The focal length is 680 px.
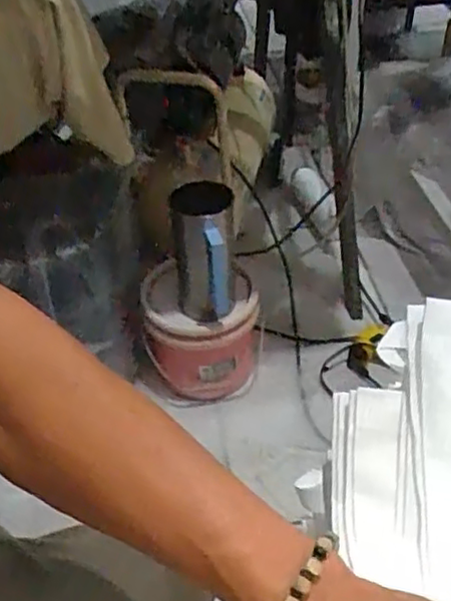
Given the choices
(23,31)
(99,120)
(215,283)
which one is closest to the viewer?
(23,31)

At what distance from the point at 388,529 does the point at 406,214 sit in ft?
3.806

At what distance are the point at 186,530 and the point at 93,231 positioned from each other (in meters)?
0.804

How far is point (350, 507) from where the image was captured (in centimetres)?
47.5

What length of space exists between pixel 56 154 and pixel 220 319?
1.261 feet

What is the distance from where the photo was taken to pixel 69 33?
778 mm

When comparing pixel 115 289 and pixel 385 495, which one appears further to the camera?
pixel 115 289

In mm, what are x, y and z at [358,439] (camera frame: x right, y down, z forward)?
(99, 103, 494)

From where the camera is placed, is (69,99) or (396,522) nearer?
(396,522)

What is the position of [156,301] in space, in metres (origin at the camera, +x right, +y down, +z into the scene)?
(-0.118, 0.003, 1.178)

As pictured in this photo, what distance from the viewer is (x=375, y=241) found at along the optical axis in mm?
1610

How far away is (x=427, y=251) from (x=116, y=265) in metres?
0.748

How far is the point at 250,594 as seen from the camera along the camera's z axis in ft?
1.059

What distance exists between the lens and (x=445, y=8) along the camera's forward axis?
5.974ft

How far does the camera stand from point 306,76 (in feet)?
6.246

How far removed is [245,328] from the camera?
3.850ft

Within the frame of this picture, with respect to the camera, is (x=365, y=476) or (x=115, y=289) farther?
(x=115, y=289)

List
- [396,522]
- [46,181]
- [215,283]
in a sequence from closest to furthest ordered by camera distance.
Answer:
[396,522]
[46,181]
[215,283]

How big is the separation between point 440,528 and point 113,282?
2.750 feet

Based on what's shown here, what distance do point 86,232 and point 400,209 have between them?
0.767m

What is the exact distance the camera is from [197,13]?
1.625 metres

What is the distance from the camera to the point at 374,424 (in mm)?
489

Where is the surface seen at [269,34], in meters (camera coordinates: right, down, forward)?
(0.120, -0.717, 1.915)
